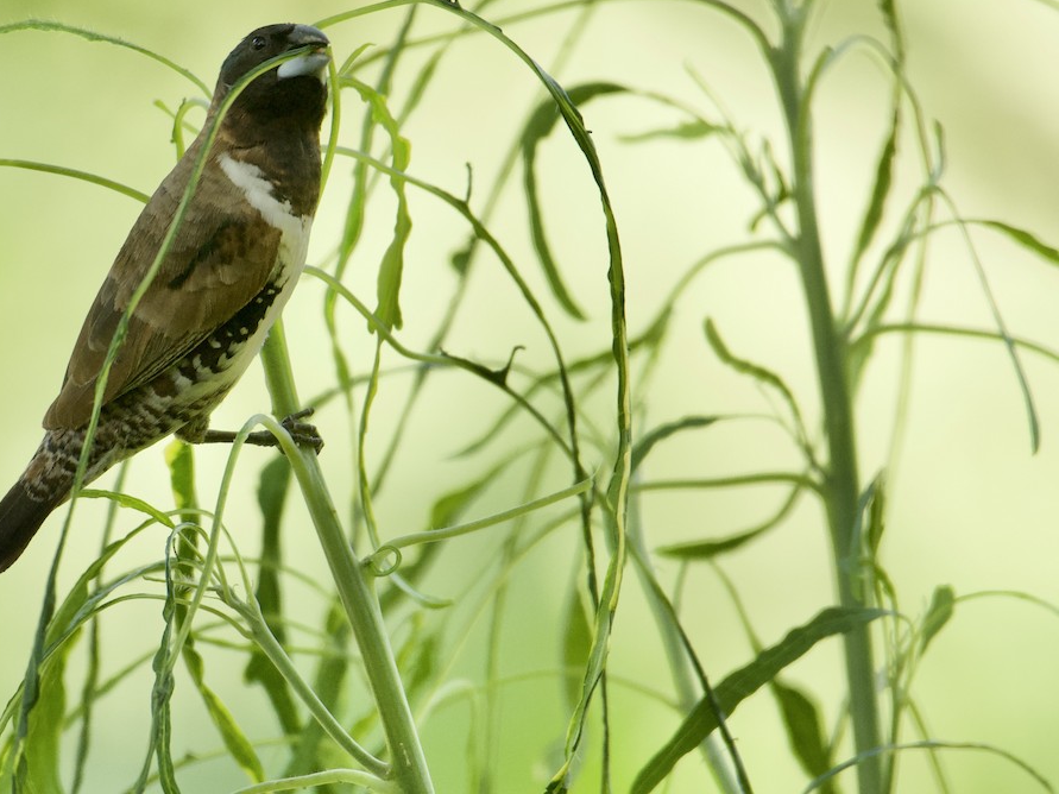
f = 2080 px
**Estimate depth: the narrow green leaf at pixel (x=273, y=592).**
0.328 m.

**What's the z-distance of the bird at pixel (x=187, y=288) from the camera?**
Somewhere near 0.295 m.

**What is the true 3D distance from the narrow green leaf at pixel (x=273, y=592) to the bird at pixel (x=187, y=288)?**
Around 0.059 m.

